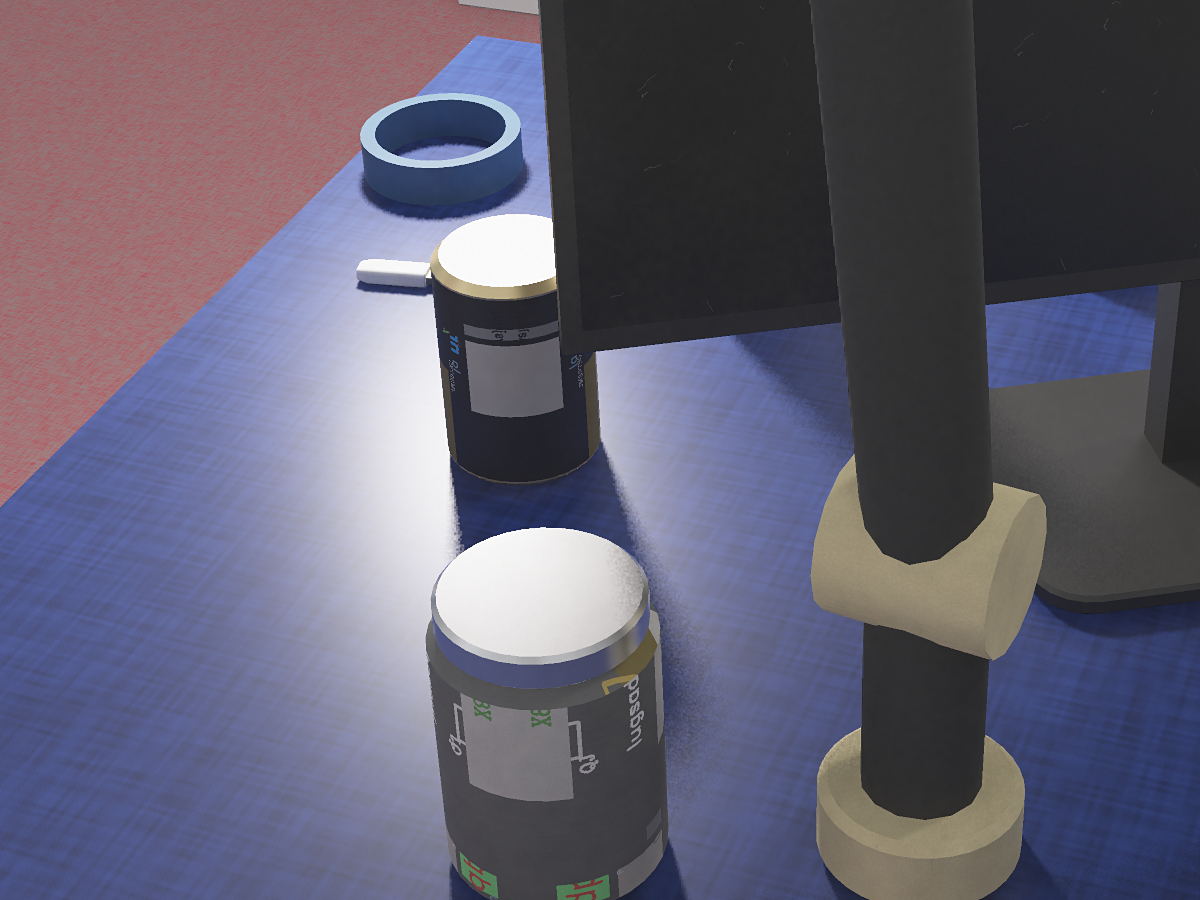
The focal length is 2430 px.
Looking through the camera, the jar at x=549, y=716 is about 86 cm away.
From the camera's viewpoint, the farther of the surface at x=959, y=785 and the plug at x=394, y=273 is the plug at x=394, y=273.
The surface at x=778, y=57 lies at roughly 97 cm from the camera.
